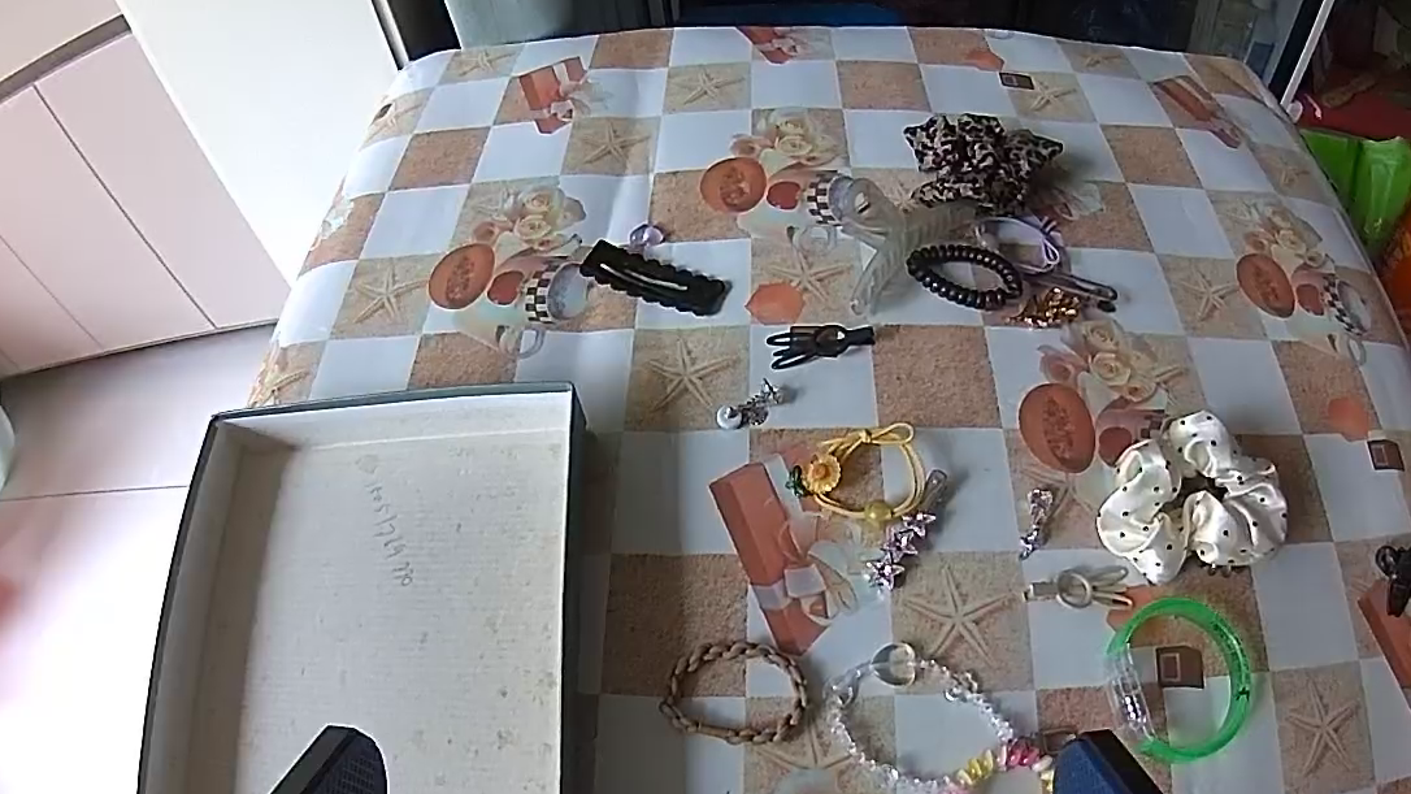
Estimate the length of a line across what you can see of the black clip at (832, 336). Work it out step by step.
Physical size ≈ 5.2 cm
Edge pixels: (775, 350), (872, 327)
Size in the image = √((872 − 775)² + (350 − 327)²) = 100 px
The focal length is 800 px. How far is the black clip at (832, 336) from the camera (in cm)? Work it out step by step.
Depth = focal length × physical size / size in the image = 800 × 5.2 / 100 = 41.6 cm
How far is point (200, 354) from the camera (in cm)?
117.8
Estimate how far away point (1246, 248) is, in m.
0.423
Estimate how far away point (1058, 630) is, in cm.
33.5
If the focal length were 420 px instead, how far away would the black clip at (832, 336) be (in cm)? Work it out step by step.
Depth = focal length × physical size / size in the image = 420 × 5.2 / 100 = 21.8 cm
